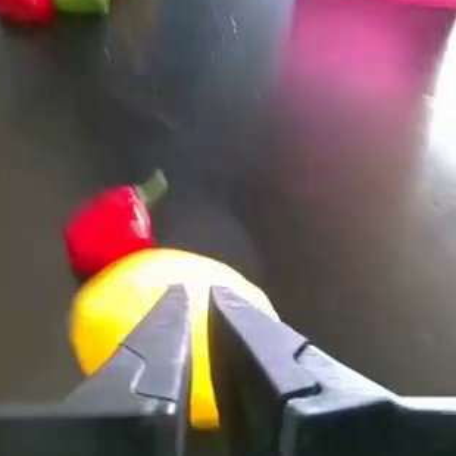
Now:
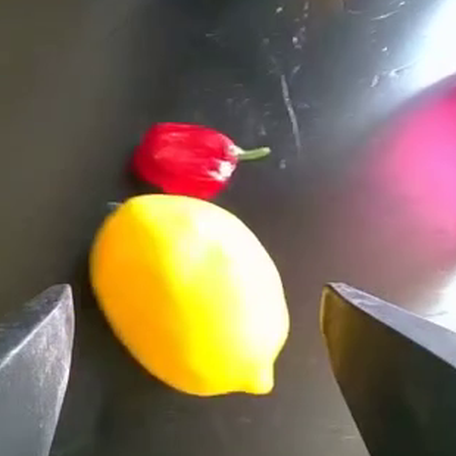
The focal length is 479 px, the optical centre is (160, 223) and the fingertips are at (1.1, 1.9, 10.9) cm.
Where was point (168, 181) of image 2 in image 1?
[104, 252]
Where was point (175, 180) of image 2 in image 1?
[108, 248]
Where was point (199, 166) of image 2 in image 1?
[121, 226]
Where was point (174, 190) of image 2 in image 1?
[116, 257]
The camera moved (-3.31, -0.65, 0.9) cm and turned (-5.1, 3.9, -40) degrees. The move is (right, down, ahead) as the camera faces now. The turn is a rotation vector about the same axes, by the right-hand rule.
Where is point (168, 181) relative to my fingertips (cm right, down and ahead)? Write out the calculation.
Same point in image 1: (104, 252)
Lens distortion: small
Corrected for the turn = (104, 252) rotated by (5.1, -3.9, 40) degrees = (82, 158)
Parallax in x = 82 - 168 = -86 px
Pixels from centre = 82 - 160 = -78 px
Depth = (focal length × move right - pixels from centre × move ahead) / parallax = (479 × (-3.31) - (-78) × 0.9) / (-86) = (-1585.49 - (-70.2)) / (-86) = -1515.29 / (-86) = 17.6 cm
Right of the camera = (x - centre x) × depth / focal length = (168 - 160) × 17.6 / 479 = 0.3 cm
Down from the camera = (y - centre y) × depth / focal length = (181 - 223) × 17.6 / 479 = -1.5 cm
From the fingertips = (right, down, depth) - fingertips = (0.3, -1.5, 17.6) - (1.1, 1.9, 10.9) = (-0.8, -3.4, 6.7) cm
Between the fingers? no
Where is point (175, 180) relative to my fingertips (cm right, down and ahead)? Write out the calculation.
Same point in image 1: (108, 248)
Lens distortion: small
Corrected for the turn = (108, 248) rotated by (5.1, -3.9, 40) degrees = (88, 158)
Parallax in x = 88 - 175 = -87 px
Pixels from centre = 88 - 160 = -72 px
Depth = (focal length × move right - pixels from centre × move ahead) / parallax = (479 × (-3.31) - (-72) × 0.9) / (-87) = (-1585.49 - (-64.8)) / (-87) = -1520.69 / (-87) = 17.5 cm
Right of the camera = (x - centre x) × depth / focal length = (175 - 160) × 17.5 / 479 = 0.5 cm
Down from the camera = (y - centre y) × depth / focal length = (180 - 223) × 17.5 / 479 = -1.6 cm
From the fingertips = (right, down, depth) - fingertips = (0.5, -1.6, 17.5) - (1.1, 1.9, 10.9) = (-0.6, -3.5, 6.6) cm
Between the fingers? no
